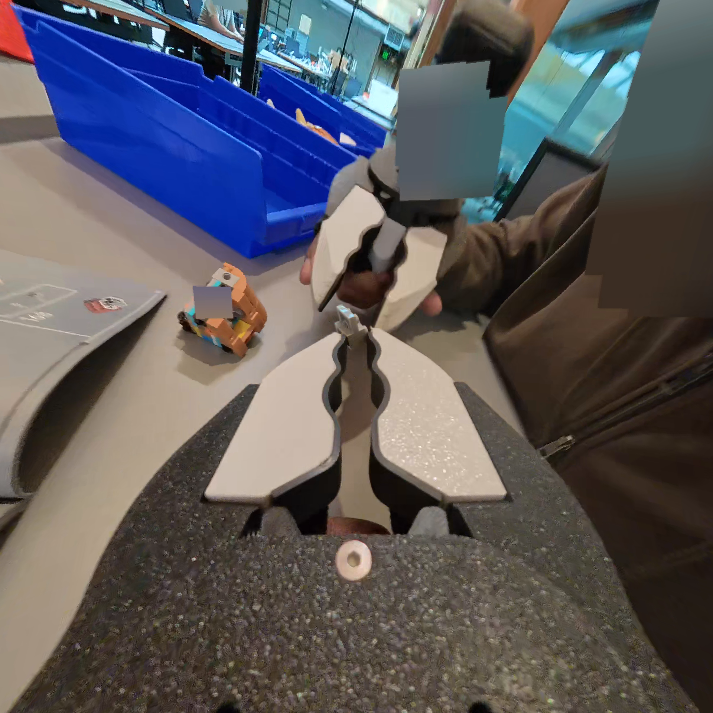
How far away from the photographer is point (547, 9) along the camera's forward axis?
118.9cm

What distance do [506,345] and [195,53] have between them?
15.038 ft

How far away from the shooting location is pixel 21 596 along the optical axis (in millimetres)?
109

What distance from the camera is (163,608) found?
44 millimetres

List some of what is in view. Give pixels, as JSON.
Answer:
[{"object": "partly built orange lego model", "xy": [224, 312]}]

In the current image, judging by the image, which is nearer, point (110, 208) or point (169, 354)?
point (169, 354)

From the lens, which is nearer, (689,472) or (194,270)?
(689,472)

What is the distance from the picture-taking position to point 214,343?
0.723 feet

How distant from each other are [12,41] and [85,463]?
434.7cm

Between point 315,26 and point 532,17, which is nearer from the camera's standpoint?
point 532,17

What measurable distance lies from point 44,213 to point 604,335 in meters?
0.474

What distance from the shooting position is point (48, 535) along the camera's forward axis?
122mm

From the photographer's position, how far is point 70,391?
0.163 metres

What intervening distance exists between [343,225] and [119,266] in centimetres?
19.4

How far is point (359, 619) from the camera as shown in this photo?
4.3cm

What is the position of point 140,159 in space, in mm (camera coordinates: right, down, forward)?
(-218, -199, 302)

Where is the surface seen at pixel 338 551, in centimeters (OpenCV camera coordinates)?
(-0.3, 3.3, 5.1)

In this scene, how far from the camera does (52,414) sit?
153mm
